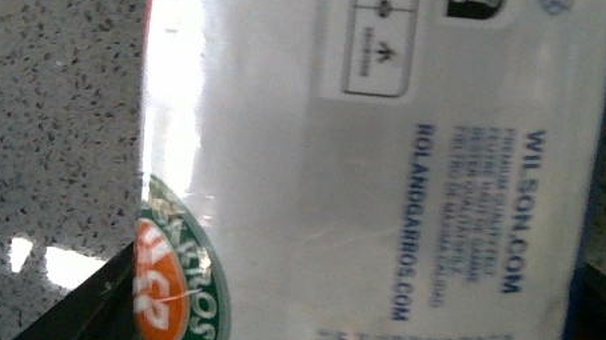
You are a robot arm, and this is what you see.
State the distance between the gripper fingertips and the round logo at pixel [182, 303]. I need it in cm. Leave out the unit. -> 3.6
